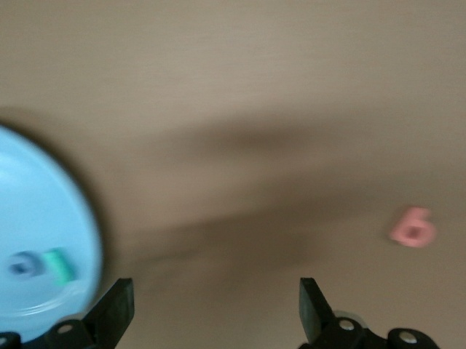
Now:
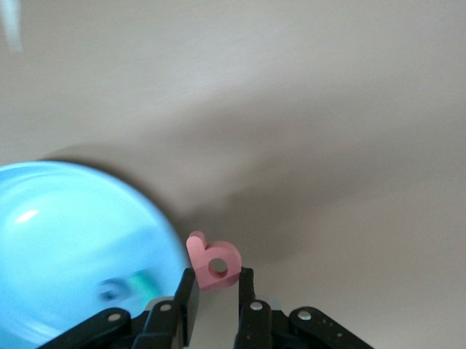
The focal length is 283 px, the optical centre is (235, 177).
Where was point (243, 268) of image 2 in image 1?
on the gripper
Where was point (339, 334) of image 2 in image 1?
on the gripper
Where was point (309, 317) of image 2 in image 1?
on the gripper
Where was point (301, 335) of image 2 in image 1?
on the gripper
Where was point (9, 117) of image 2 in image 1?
out of view
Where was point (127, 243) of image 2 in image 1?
[46, 216]
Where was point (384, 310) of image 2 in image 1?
hidden
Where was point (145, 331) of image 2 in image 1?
on the gripper
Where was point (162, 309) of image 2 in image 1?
on the gripper
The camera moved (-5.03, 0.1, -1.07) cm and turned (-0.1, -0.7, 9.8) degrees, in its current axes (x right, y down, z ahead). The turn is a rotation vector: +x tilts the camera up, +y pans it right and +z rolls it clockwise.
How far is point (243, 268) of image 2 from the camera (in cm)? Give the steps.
Match in image 1: it moves with the camera, so can't triangulate
Depth by eye: about 15.8 cm
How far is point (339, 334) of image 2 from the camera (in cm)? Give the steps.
Match in image 1: it moves with the camera, so can't triangulate
Depth by eye: about 9.7 cm
